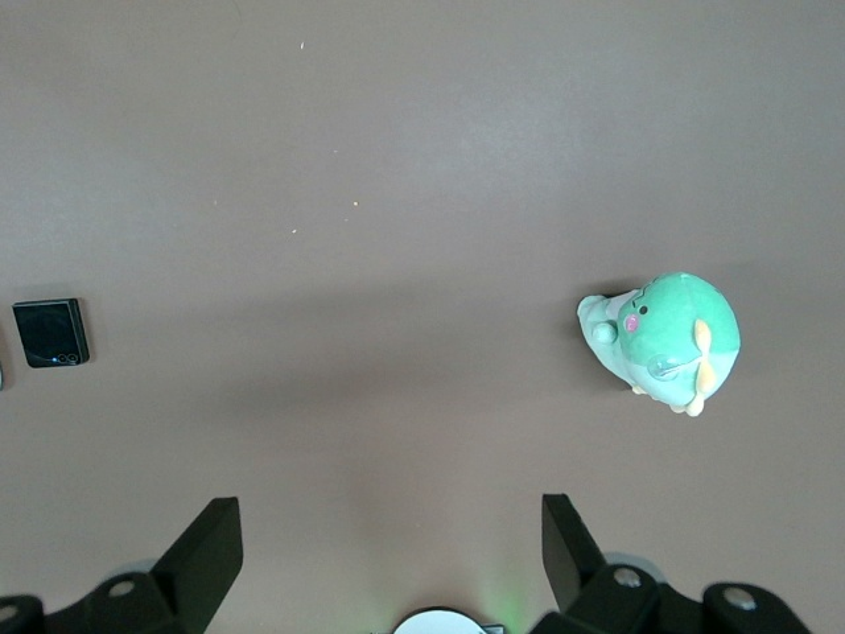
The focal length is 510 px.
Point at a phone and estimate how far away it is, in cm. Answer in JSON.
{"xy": [52, 332], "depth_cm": 62.4}
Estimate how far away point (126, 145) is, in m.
0.591
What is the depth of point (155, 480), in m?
0.681
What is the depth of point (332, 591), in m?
0.710
